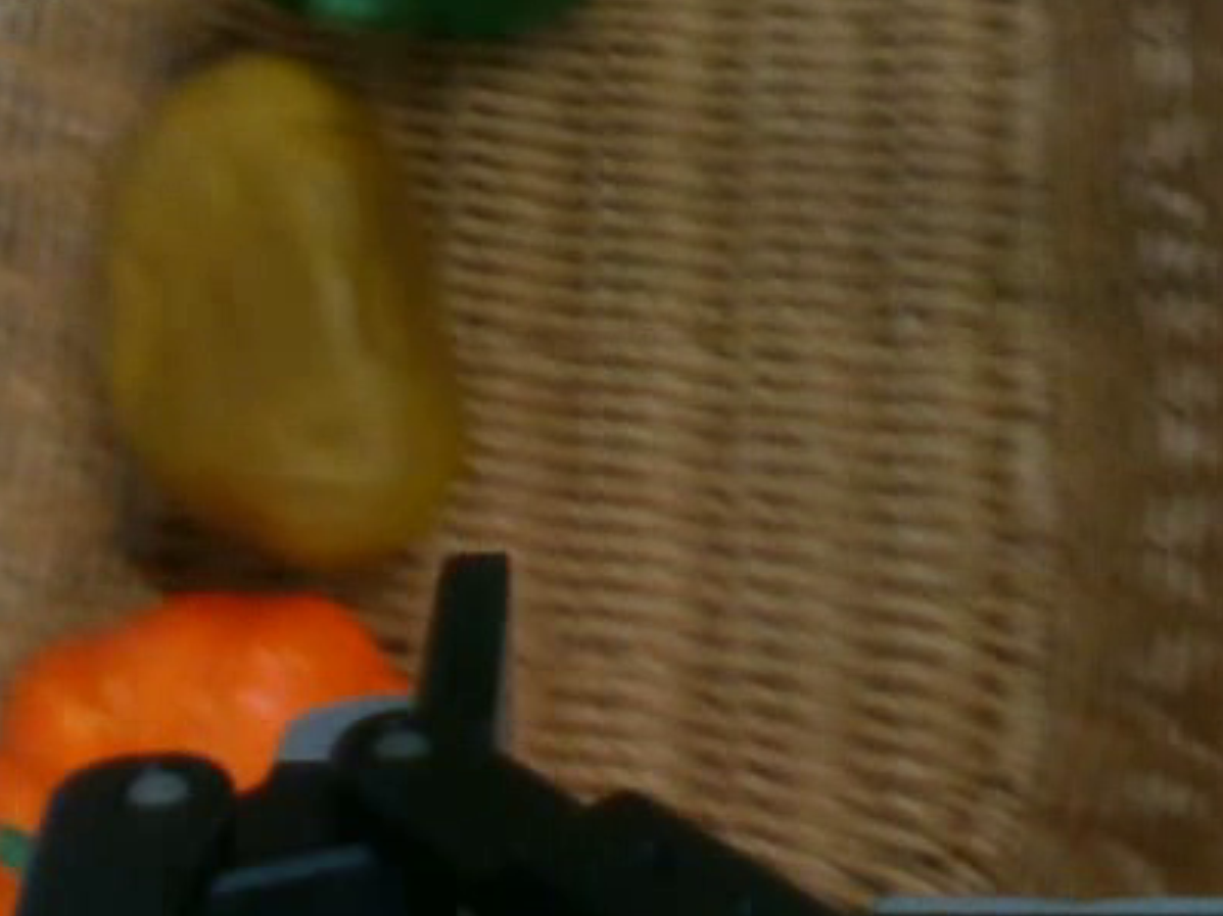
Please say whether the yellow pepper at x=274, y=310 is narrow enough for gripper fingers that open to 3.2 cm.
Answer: no
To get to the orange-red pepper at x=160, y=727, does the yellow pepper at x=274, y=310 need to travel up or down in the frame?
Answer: down
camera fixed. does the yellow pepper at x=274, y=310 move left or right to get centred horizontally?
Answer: right
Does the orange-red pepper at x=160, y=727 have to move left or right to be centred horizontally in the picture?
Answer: right
